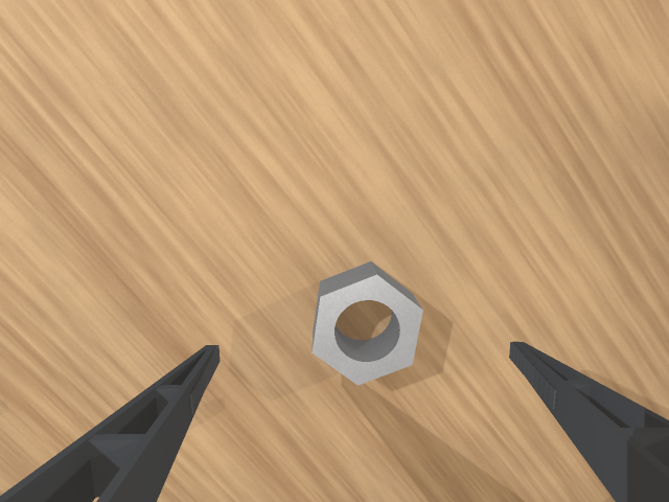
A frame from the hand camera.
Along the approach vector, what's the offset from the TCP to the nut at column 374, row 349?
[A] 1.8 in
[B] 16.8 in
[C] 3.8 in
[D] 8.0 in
A
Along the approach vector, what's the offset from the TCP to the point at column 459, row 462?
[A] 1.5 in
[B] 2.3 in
B
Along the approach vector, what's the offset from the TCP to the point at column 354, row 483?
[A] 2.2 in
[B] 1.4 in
A
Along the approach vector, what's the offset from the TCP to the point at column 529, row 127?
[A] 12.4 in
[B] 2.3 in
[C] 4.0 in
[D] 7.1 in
B
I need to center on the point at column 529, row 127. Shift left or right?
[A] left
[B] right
B
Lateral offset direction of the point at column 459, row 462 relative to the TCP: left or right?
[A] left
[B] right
B
